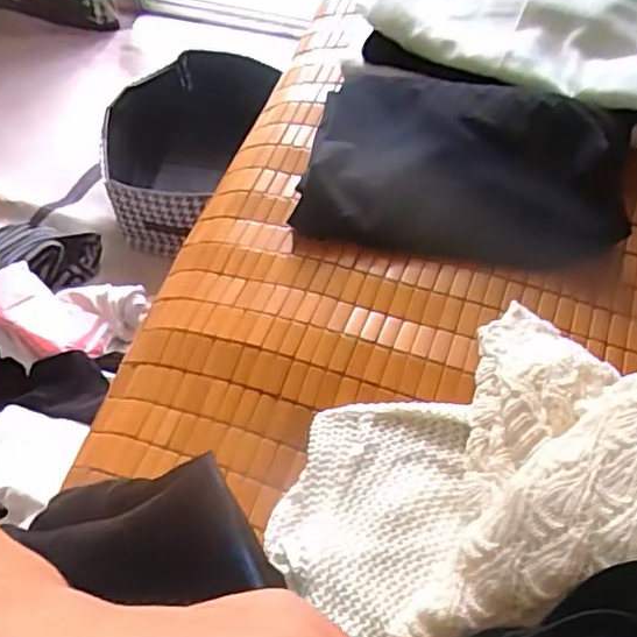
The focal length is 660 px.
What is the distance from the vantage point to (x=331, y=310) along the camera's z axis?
61.2cm

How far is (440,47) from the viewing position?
0.71m

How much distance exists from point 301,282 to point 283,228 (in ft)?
0.24

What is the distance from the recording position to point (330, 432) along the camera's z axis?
1.776 feet

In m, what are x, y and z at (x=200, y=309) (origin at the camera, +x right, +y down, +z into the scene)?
(-0.114, -0.009, 0.635)

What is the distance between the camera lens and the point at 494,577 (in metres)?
0.43

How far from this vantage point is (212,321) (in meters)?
0.62

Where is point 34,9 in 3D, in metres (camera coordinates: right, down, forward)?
(-0.681, -0.736, 1.600)

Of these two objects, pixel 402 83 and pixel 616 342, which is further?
pixel 402 83

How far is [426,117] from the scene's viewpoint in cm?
65.8

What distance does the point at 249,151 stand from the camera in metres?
0.75

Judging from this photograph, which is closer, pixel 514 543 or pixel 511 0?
pixel 514 543

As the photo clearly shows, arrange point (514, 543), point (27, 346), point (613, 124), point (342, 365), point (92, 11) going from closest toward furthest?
point (514, 543)
point (342, 365)
point (613, 124)
point (27, 346)
point (92, 11)

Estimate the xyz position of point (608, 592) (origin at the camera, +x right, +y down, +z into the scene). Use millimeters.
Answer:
(171, 162, 384)

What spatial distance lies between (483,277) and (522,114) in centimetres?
15.4

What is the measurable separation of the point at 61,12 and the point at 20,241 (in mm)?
682

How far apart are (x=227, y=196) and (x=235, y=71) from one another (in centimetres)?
69.6

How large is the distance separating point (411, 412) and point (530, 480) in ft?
0.41

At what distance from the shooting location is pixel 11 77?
1589 mm

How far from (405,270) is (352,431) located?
17.4 centimetres

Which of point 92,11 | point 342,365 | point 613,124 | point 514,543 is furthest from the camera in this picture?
point 92,11

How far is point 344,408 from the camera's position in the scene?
1.799 ft
